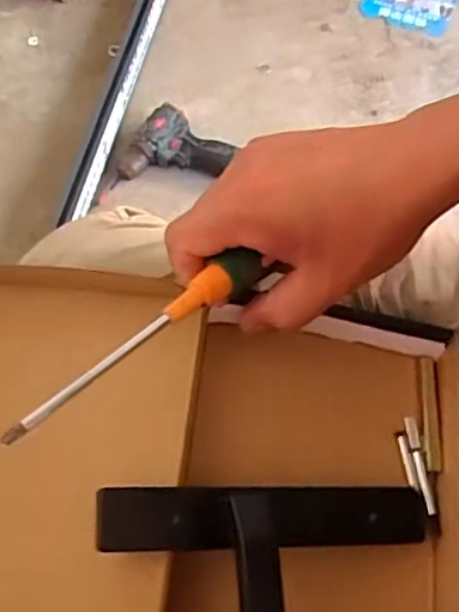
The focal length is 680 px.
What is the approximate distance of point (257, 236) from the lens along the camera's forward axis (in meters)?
0.346

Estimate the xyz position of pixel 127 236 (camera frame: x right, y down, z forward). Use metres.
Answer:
(-0.070, -0.048, 0.456)

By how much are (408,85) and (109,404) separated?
1.026 metres

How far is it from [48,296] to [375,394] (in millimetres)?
205

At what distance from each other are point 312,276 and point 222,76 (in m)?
0.936

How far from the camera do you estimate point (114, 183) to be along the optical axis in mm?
1065

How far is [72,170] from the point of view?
109.7cm

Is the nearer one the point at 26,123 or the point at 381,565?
the point at 381,565

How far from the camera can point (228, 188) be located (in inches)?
13.57

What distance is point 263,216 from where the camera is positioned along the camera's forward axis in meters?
0.336

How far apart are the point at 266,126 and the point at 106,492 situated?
0.935 m

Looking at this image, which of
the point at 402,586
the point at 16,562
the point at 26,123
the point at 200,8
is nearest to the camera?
the point at 16,562

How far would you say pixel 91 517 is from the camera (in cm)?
35.6

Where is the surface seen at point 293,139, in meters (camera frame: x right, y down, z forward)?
(0.032, -0.089, 0.360)

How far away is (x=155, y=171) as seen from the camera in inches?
42.43

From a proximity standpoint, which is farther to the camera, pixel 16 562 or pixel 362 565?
pixel 362 565

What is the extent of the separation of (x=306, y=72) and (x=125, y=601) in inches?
42.34

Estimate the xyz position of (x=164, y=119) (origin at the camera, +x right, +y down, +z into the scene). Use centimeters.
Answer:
(-10.5, -29.6, 105.5)

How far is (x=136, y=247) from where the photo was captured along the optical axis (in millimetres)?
447

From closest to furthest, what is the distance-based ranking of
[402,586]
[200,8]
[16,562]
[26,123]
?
[16,562] < [402,586] < [26,123] < [200,8]

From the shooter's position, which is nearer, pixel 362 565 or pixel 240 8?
pixel 362 565

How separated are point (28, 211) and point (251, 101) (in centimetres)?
43.4

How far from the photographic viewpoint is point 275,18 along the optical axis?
127.8cm
